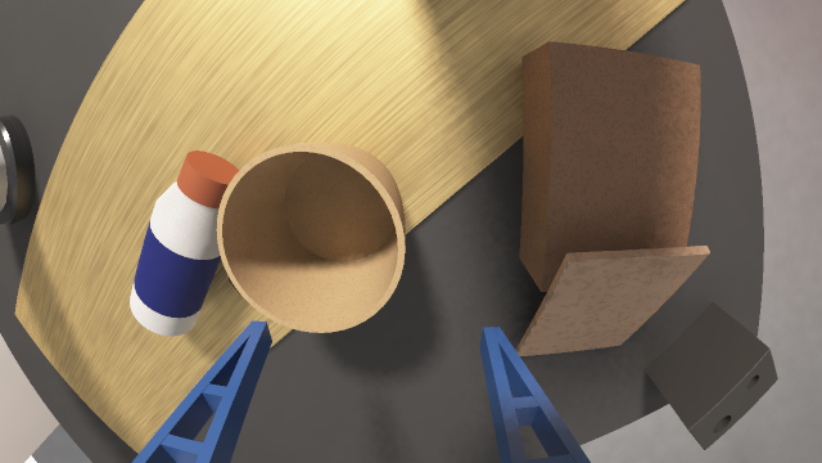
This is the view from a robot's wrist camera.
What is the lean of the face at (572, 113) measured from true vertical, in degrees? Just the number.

90

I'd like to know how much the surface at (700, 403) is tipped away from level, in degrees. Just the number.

90

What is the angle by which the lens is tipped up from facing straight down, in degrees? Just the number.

17

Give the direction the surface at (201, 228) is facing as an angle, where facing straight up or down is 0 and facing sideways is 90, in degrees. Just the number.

45

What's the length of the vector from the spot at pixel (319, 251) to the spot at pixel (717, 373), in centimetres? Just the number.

24

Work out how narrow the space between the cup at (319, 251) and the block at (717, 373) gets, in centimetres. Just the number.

19

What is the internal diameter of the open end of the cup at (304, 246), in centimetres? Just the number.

6

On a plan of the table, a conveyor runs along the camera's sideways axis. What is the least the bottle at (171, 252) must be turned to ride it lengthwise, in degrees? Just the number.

56

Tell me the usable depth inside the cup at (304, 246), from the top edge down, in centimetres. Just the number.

5

